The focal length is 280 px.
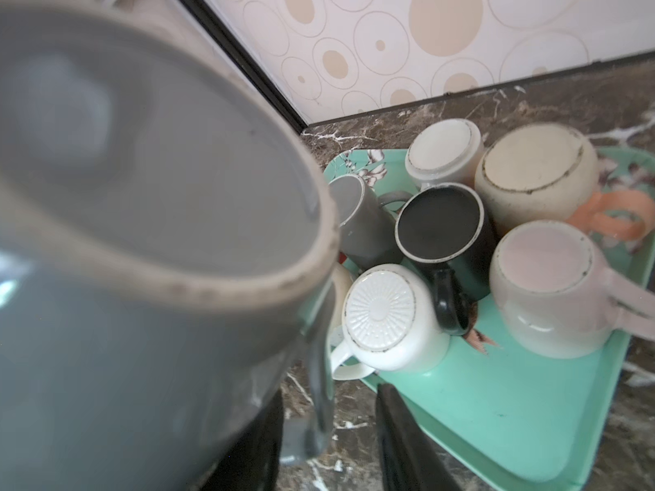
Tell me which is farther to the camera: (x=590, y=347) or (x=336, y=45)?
(x=336, y=45)

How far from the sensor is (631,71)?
0.299 meters

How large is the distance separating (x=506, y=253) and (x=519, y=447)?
0.154 m

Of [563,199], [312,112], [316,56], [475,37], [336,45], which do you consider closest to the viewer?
[563,199]

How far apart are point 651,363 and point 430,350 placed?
15.7 cm

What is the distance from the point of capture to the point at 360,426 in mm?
310

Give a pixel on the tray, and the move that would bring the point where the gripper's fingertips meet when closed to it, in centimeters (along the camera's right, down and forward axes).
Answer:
(510, 404), offset (16.0, 8.0, 14.3)

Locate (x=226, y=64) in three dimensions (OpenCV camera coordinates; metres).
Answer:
(-0.232, -0.393, 0.633)

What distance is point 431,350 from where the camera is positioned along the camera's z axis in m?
0.246

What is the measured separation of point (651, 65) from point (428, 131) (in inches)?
9.31

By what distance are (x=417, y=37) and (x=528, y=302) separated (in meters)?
0.430

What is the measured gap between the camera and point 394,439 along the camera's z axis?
7.0cm

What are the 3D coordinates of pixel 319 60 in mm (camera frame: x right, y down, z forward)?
(-16, -356, 562)

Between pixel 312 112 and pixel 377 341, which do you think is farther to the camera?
pixel 312 112

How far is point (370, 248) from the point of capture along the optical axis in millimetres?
330

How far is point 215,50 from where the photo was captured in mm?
613

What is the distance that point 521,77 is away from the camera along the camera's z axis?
405mm

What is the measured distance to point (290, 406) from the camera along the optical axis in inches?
14.88
